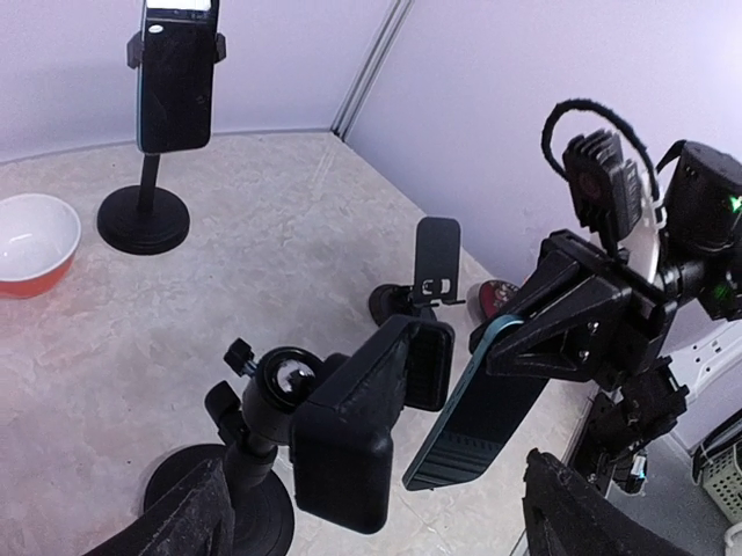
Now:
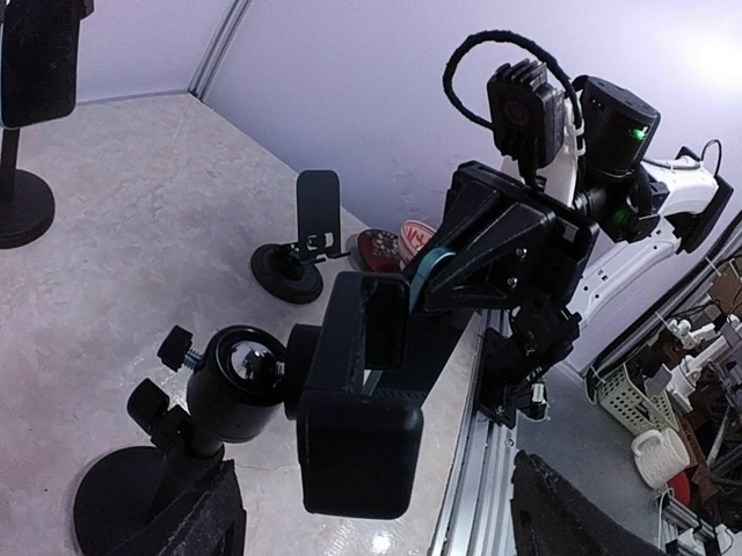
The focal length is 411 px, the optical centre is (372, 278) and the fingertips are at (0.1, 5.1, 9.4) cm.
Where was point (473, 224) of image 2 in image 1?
[547, 294]
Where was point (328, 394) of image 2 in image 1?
[318, 409]
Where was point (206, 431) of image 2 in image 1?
[254, 431]
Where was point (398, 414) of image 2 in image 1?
[365, 435]
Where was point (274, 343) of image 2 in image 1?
[318, 366]
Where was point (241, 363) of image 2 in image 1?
[285, 377]
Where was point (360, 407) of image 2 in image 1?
[337, 424]
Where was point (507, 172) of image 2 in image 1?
[594, 242]
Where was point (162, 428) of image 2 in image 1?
[229, 424]
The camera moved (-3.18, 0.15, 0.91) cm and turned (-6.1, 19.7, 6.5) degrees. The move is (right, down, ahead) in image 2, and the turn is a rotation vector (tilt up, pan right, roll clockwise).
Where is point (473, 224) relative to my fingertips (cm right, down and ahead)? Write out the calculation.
In image 1: (547, 294)
Lens distortion: too large to triangulate
Depth ≈ 21.7 cm
Right of the camera ≈ 5.5 cm
Down from the camera ≈ -3.0 cm
From the fingertips = (right, down, depth) − fingertips = (5.5, -3.0, 21.7) − (0.1, 5.1, 9.4) = (5.4, -8.1, 12.3) cm
Would closing now pinch that exact spot? no
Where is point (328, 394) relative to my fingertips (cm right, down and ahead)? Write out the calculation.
In image 1: (318, 409)
Lens distortion: small
Corrected for the turn = (318, 409) rotated by (6.1, -19.7, -6.5) degrees = (180, 387)
Shift in x = 180 − 328 = -148 px
Pixels from centre = 180 − 372 = -192 px
Depth = (focal length × move right − pixels from centre × move ahead) ÷ shift = (411 × (-3.18) − (-192) × 0.91) ÷ (-148) = (-1306.98 − (-174.72)) ÷ (-148) = -1132.26 ÷ (-148) = 7.7 cm
Right of the camera = (x − centre x) × depth ÷ focal length = (328 − 372) × 7.7 ÷ 411 = -0.8 cm
Down from the camera = (y − centre y) × depth ÷ focal length = (394 − 278) × 7.7 ÷ 411 = 2.2 cm
From the fingertips = (right, down, depth) − fingertips = (-0.8, 2.2, 7.7) − (0.1, 5.1, 9.4) = (-0.9, -2.9, -1.7) cm
Would closing now pinch that exact spot? no
